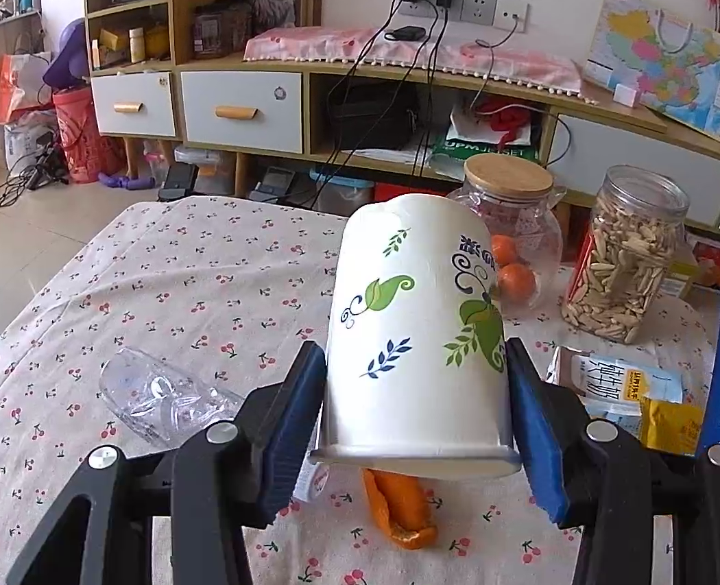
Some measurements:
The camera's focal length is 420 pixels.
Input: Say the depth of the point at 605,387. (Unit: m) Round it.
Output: I'd estimate 0.29 meters.
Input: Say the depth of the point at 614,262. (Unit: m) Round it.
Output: I'd estimate 0.31 meters.
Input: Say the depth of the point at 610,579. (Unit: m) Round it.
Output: I'd estimate 0.04 meters.
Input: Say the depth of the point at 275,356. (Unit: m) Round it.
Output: I'd estimate 0.34 meters.
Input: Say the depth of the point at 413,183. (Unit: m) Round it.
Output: I'd estimate 0.98 meters.
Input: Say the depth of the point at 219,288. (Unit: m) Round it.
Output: I'd estimate 0.40 meters.
